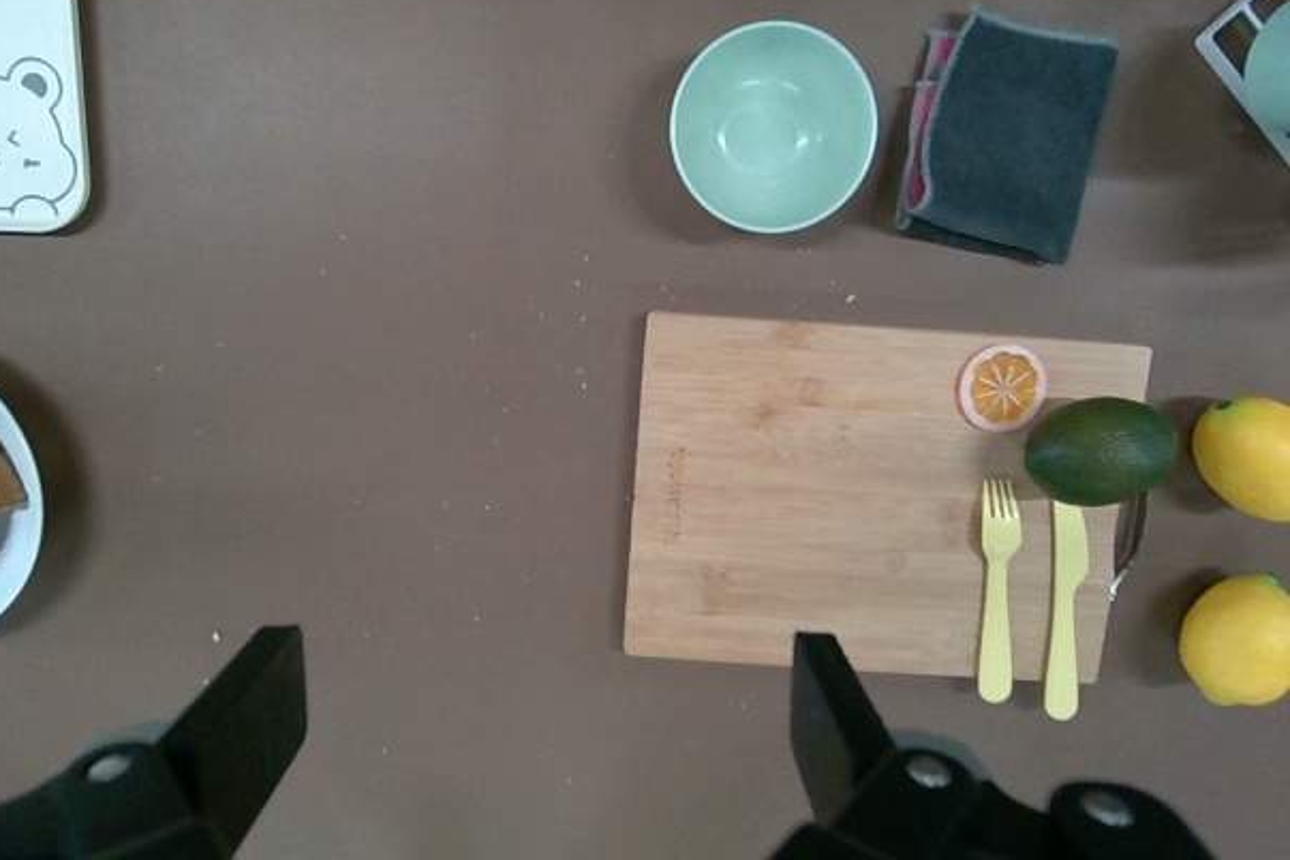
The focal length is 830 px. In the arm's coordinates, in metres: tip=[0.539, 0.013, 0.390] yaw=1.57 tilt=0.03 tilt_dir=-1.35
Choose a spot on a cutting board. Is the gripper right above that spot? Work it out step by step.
Cutting board: pixel (811, 465)
Where the gripper would land: (606, 367)
Error right in the picture ≈ 0.135 m
Error up in the picture ≈ -0.066 m
Picture right, in the arm's axes = (cos(yaw), sin(yaw)) = (cos(1.57), sin(1.57)) = (0.001, 1.000)
Picture up, in the arm's axes = (-sin(yaw), cos(yaw)) = (-1.000, 0.001)
Move = error right · picture right + error up · picture up = 0.135 · (0.001, 1.000) + (-0.066) · (-1.000, 0.001) = (0.066, 0.135) m
Goal = tip + move = (0.539, 0.013) + (0.066, 0.135) = (0.605, 0.148) m
Length of the move = √(0.066² + 0.135²) = 0.150 m
Lined up (within 0.02 m)? 0.150 ≥ 0.02, so no
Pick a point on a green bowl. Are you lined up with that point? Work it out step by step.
Green bowl: pixel (773, 105)
Where the gripper would land: (606, 367)
Error right in the picture ≈ 0.106 m
Error up in the picture ≈ 0.164 m
Picture right, in the arm's axes = (cos(yaw), sin(yaw)) = (cos(1.57), sin(1.57)) = (0.001, 1.000)
Picture up, in the arm's axes = (-sin(yaw), cos(yaw)) = (-1.000, 0.001)
Move = error right · picture right + error up · picture up = 0.106 · (0.001, 1.000) + 0.164 · (-1.000, 0.001) = (-0.164, 0.106) m
Goal = tip + move = (0.539, 0.013) + (-0.164, 0.106) = (0.375, 0.119) m
Length of the move = √((-0.164)² + 0.106²) = 0.195 m
Lined up (within 0.02 m)? 0.195 ≥ 0.02, so no
